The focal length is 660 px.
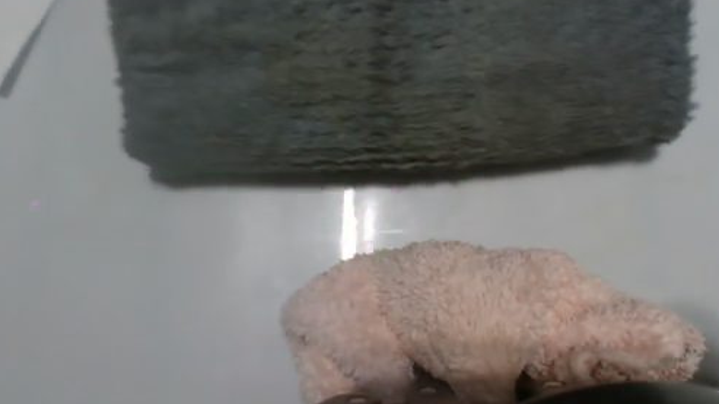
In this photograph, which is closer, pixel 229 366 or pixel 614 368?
pixel 614 368

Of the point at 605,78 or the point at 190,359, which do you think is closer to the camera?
the point at 605,78

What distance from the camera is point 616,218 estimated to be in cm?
24.9

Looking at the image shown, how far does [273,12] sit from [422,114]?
2.28 inches

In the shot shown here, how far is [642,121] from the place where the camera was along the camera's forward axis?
22.0 cm

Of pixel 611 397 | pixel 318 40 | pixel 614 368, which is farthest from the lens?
pixel 318 40

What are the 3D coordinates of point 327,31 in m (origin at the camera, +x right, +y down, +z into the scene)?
(-0.010, -0.054, 0.213)

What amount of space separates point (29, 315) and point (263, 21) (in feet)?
0.46

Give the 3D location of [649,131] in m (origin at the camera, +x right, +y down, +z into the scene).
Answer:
(0.097, -0.023, 0.223)

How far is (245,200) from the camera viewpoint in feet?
0.82

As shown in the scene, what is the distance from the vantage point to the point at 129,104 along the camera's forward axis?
21.7 centimetres

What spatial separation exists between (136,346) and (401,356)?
131 millimetres

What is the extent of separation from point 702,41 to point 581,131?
7.9 cm

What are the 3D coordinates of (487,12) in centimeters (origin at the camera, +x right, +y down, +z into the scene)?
(4.1, -6.1, 21.6)

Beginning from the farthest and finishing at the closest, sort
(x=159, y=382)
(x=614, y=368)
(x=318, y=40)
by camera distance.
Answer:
(x=159, y=382), (x=318, y=40), (x=614, y=368)

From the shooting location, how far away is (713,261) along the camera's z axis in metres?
0.25

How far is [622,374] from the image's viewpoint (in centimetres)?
13.9

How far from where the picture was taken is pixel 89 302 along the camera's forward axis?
0.24 m

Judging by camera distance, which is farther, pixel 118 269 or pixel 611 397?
pixel 118 269

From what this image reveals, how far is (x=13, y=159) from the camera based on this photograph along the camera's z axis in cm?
25.3

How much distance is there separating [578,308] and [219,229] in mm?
143

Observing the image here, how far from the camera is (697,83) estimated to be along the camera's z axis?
0.842ft

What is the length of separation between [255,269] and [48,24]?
0.417ft
